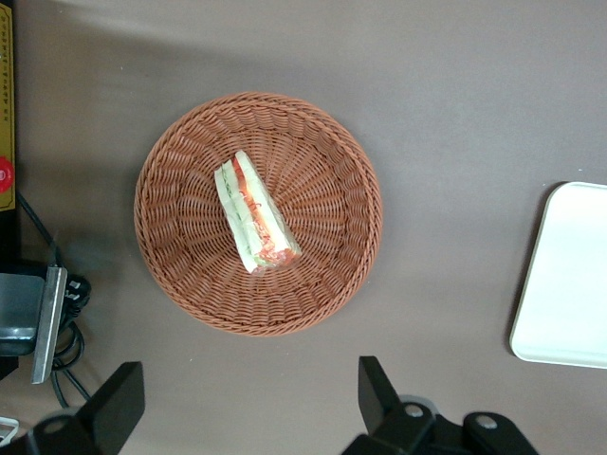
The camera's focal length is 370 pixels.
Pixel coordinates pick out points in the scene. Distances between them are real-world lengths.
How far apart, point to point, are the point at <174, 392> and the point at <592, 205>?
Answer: I get 64.8 centimeters.
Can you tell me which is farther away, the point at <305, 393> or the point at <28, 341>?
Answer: Farther: the point at <305, 393>
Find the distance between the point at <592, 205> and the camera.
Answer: Somewhere near 49.7 centimeters.
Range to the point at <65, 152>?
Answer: Around 46.5 centimeters.
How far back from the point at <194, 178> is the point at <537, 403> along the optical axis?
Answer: by 9.6 centimeters
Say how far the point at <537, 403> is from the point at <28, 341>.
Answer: Estimated: 71.6 centimeters.
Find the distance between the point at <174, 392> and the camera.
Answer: Approximately 54.3 centimeters.
